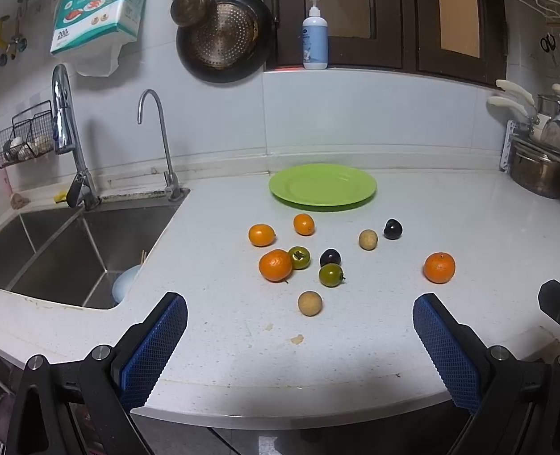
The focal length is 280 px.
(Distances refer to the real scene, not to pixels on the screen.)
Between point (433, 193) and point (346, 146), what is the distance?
244mm

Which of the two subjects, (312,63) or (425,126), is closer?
(312,63)

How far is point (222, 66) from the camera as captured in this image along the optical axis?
1.693ft

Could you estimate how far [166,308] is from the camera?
9.4 centimetres

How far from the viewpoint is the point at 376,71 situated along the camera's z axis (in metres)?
0.557

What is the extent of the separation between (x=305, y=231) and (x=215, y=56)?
42.5 centimetres

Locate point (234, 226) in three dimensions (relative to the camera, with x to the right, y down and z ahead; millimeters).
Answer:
(-77, -1, 457)

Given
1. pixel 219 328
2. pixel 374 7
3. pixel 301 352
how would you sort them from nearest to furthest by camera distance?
pixel 301 352 < pixel 219 328 < pixel 374 7

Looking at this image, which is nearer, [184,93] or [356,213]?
[356,213]

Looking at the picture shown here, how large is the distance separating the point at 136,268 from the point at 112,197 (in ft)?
0.720

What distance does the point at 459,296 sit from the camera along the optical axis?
0.276 m

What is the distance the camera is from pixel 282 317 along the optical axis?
0.935ft

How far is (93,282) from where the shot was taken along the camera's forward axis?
0.627 m

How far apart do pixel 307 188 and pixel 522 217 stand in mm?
477

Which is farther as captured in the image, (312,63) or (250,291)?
(312,63)

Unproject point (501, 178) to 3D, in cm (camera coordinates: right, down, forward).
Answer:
(63.5, -13.7, 59.1)

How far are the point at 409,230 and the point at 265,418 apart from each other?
351mm

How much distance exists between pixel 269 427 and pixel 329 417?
2.08 inches

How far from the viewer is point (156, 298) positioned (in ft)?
1.042

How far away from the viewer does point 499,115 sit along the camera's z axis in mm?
570

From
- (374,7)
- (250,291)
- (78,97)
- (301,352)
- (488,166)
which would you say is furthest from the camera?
(488,166)

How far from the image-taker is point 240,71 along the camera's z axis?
0.533m

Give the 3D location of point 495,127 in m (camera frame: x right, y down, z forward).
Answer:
(0.635, -0.295, 0.591)
